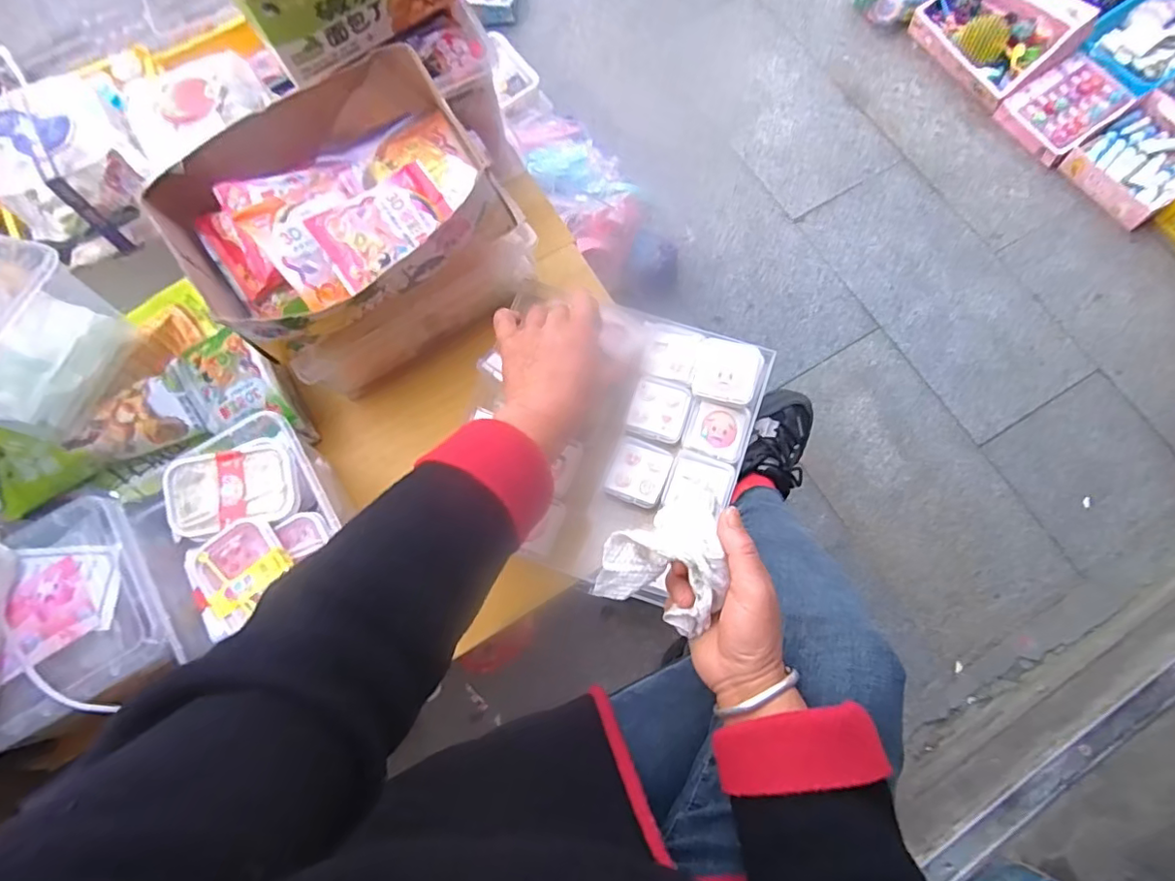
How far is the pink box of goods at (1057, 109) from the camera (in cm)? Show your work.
Opposite edges: (1017, 142), (1108, 72)
True size ≈ 24.7 cm
Size in the image = sqrt((1108 - 1017)^2 + (142 - 72)^2) = 115 px
Focal length ≈ 570 px
Depth = focal length * true size / size in the image = 570 * 24.7 / 115 = 122.4 cm
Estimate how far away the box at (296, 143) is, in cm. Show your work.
Opposite edges: (214, 316), (472, 143)
True size ≈ 26.2 cm
Size in the image = sqrt((472 - 214)^2 + (316 - 143)^2) = 311 px
Depth = focal length * true size / size in the image = 570 * 26.2 / 311 = 48.0 cm
